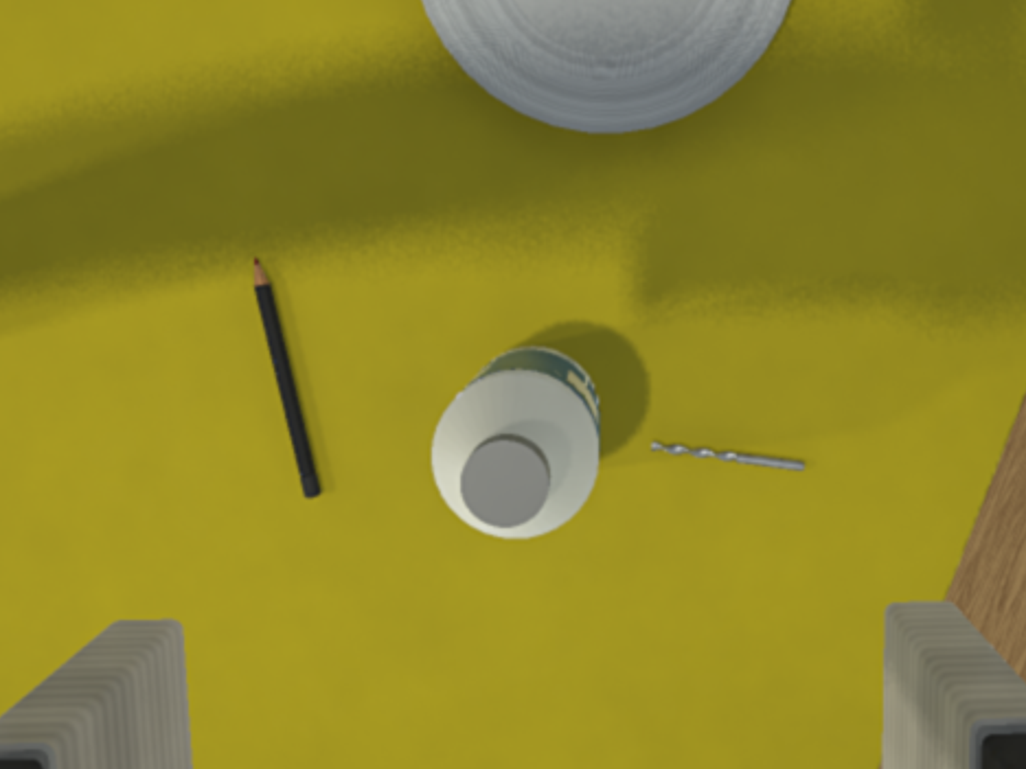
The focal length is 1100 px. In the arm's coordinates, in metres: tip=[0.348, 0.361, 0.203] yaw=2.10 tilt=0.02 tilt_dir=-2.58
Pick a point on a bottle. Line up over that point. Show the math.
Bottle: at (520, 443)
Spot straight below the gripper: (578, 410)
Error right in the image: about -0.019 m
Error up in the image: about -0.004 m
Image right, in the arm's axes = (cos(yaw), sin(yaw)) = (cos(2.10), sin(2.10)) = (-0.505, 0.863)
Image up, in the arm's axes = (-sin(yaw), cos(yaw)) = (-0.863, -0.505)
Move = error right * image right + error up * image up = -0.019 * (-0.505, 0.863) + (-0.004) * (-0.863, -0.505) = (0.013, -0.014) m
New position = tip + move = (0.348, 0.361) + (0.013, -0.014) = (0.361, 0.347) m
Distance to move = sqrt(0.013^2 + (-0.014)^2) = 0.019 m
Lined up to begin with (within 0.02 m)? 0.019 < 0.02, so yes
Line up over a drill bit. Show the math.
Drill bit: at (733, 456)
Spot straight below the gripper: (578, 410)
Error right in the image: about 0.070 m
Error up in the image: about -0.040 m
Image right, in the arm's axes = (cos(yaw), sin(yaw)) = (cos(2.10), sin(2.10)) = (-0.505, 0.863)
Image up, in the arm's axes = (-sin(yaw), cos(yaw)) = (-0.863, -0.505)
Move = error right * image right + error up * image up = 0.070 * (-0.505, 0.863) + (-0.040) * (-0.863, -0.505) = (-0.001, 0.081) m
New position = tip + move = (0.348, 0.361) + (-0.001, 0.081) = (0.347, 0.442) m
Distance to move = sqrt((-0.001)^2 + 0.081^2) = 0.081 m
Lined up to begin with (within 0.02 m)? 0.081 >= 0.02, so no
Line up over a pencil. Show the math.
Pencil: at (286, 384)
Spot straight below the gripper: (578, 410)
Error right in the image: about -0.139 m
Error up in the image: about -0.001 m
Image right, in the arm's axes = (cos(yaw), sin(yaw)) = (cos(2.10), sin(2.10)) = (-0.505, 0.863)
Image up, in the arm's axes = (-sin(yaw), cos(yaw)) = (-0.863, -0.505)
Move = error right * image right + error up * image up = -0.139 * (-0.505, 0.863) + (-0.001) * (-0.863, -0.505) = (0.071, -0.119) m
New position = tip + move = (0.348, 0.361) + (0.071, -0.119) = (0.419, 0.242) m
Distance to move = sqrt(0.071^2 + (-0.119)^2) = 0.139 m
Lined up to begin with (within 0.02 m)? 0.139 >= 0.02, so no
